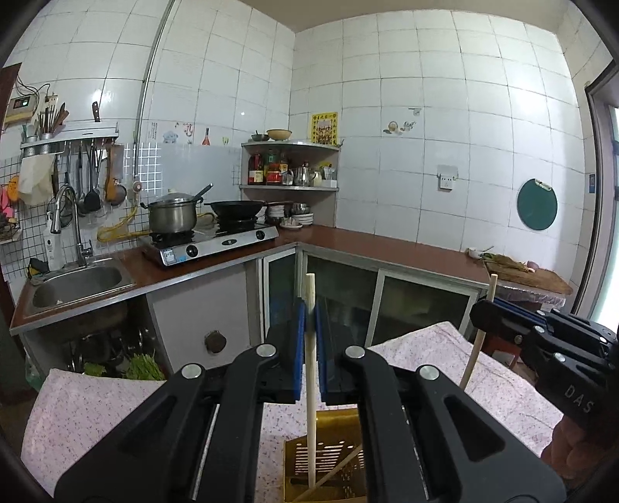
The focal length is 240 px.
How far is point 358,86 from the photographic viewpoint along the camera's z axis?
157.4cm

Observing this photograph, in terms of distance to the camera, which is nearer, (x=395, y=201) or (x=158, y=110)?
(x=158, y=110)

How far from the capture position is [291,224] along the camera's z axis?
1.81 meters

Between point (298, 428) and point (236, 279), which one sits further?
point (236, 279)

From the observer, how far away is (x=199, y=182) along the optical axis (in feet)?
4.69

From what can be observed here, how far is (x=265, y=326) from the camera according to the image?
135.8 cm

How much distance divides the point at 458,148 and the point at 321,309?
1.70 m

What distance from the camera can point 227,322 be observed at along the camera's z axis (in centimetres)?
117.7

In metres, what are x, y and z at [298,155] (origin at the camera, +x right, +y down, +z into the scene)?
(-0.085, -0.752, 1.867)

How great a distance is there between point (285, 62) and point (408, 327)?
2388mm

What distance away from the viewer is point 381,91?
4.875 ft

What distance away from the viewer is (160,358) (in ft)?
2.79

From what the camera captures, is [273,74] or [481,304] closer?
[481,304]

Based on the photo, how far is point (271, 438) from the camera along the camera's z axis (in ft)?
0.92

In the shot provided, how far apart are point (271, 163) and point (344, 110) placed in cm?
74.2

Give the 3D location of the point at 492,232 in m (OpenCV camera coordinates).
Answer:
(1.230, -0.098, 1.261)

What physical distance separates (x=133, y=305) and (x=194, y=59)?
1529mm
